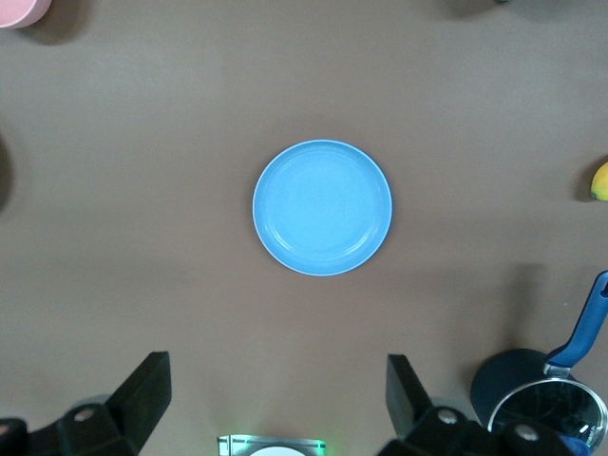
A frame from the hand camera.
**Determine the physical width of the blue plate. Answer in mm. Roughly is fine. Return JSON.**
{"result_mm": 201}

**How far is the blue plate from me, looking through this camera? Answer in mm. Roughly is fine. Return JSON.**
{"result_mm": 538}

